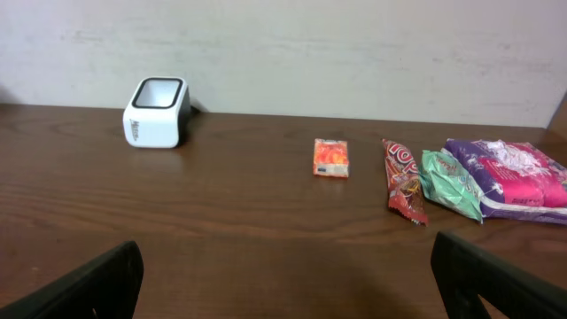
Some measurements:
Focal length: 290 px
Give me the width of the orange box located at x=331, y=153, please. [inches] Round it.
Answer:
around 2 inches
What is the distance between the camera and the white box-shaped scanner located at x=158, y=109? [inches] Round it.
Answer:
around 18 inches
